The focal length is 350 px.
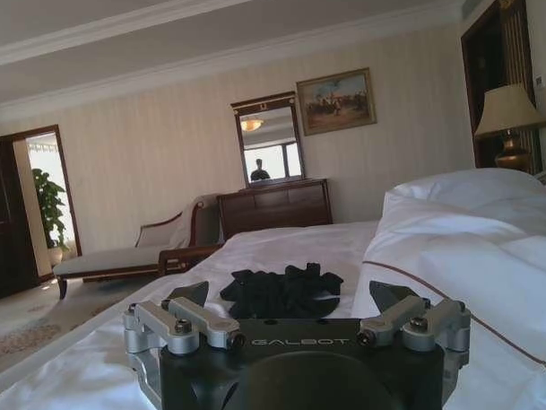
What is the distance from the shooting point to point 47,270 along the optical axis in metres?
5.047

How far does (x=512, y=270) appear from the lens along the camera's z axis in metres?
0.404

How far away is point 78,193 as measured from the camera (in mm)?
4515

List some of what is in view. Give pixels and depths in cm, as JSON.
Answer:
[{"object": "clothes", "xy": [282, 292], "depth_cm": 81.6}]

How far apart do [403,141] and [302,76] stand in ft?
4.330

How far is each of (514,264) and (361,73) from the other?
3.797 meters

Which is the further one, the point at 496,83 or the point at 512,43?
the point at 496,83

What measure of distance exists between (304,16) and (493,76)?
194.2cm

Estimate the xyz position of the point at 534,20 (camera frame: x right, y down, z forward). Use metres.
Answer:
(1.781, -1.258, 2.414)

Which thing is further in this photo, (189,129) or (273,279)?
(189,129)

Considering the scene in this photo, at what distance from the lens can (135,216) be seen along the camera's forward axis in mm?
4421

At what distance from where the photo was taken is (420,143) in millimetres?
3800

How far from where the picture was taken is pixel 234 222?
3709mm

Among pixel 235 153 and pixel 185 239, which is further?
pixel 235 153

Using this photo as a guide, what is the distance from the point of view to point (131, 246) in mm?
4461

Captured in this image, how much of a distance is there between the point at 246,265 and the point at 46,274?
4.948 metres

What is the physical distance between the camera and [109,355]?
699 mm

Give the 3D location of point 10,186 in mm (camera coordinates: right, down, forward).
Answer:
(-3443, -248, 4567)
